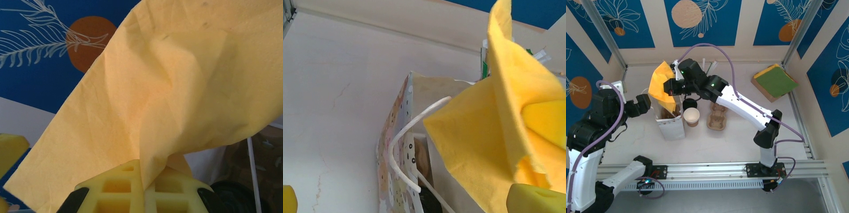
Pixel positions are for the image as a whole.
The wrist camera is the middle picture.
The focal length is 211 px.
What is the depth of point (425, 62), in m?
0.651
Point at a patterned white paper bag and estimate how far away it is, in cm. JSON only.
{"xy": [391, 203], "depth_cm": 30.7}
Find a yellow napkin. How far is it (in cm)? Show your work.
Location: (494, 139)
Edge pixels: (437, 148), (559, 81)
Size in pixels = √((559 - 437)² + (148 - 81)²) = 139 px
Actual size ≈ 11.8 cm
Depth = focal length × actual size / size in pixels = 211 × 11.8 / 139 = 17.9 cm
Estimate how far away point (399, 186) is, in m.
0.256
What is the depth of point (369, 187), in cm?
44.7
